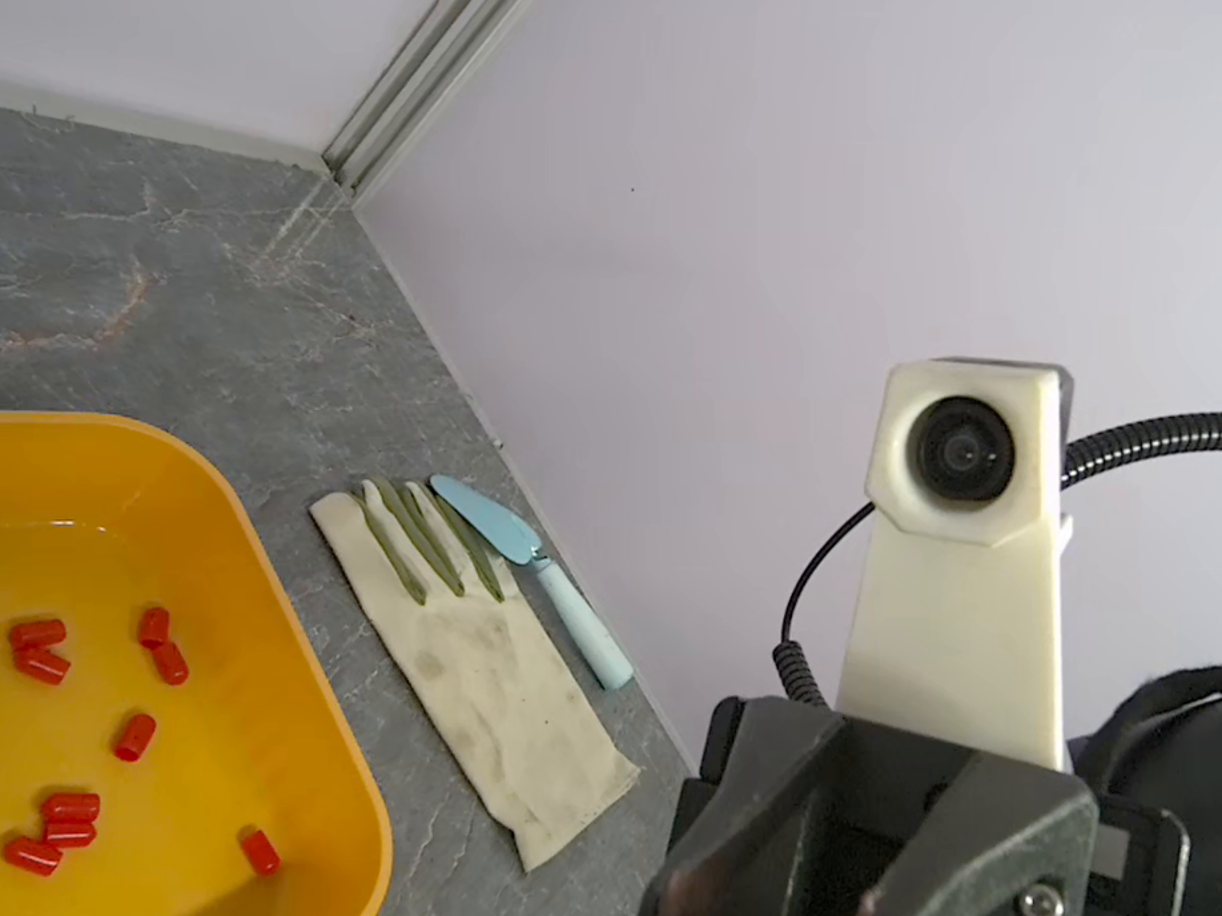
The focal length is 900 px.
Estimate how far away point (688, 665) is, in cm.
74.7
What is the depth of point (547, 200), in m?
0.730
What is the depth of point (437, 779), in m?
0.521
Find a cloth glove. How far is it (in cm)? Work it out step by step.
Position in the image: (453, 617)
Edge pixels: (369, 482), (584, 825)
Size in the image = sqrt((584 - 369)**2 + (825 - 482)**2) = 405 px
Physical size ~ 25.0 cm
Distance from the camera = focal length * physical size / size in the image = 900 * 25.0 / 405 = 55.6 cm
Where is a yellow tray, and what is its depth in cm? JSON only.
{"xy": [88, 522], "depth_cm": 42.7}
